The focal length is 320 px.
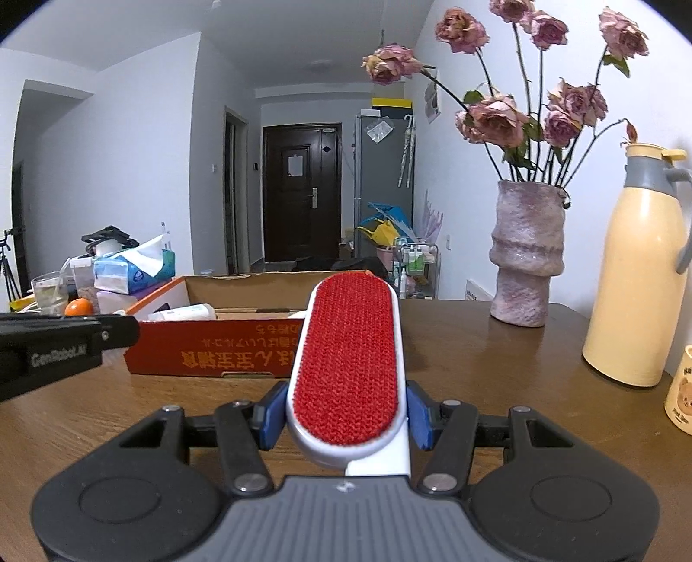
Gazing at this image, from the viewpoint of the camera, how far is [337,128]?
419.9cm

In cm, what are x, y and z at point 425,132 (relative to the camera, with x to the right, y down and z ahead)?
(62.7, -144.0, 225.6)

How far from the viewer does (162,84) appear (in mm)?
2035

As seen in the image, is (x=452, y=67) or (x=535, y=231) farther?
(x=452, y=67)

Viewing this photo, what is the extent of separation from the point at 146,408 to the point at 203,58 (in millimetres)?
3291

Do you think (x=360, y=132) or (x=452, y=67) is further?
(x=360, y=132)

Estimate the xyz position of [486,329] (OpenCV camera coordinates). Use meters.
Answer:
(0.224, 0.029, 0.485)

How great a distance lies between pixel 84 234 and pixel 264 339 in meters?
3.485

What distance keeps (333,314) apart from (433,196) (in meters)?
2.235

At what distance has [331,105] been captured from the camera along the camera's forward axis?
158.61 inches

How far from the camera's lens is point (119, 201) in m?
2.367

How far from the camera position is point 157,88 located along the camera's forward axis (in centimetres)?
204.6

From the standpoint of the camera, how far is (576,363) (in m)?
0.363

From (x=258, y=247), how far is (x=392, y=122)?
2.743 m

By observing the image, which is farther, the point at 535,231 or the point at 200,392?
the point at 535,231

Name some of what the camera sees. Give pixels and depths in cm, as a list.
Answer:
- brush (350, 359): 14.1 cm

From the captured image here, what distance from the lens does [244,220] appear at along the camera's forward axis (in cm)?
389.6

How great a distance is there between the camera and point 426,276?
6.598ft
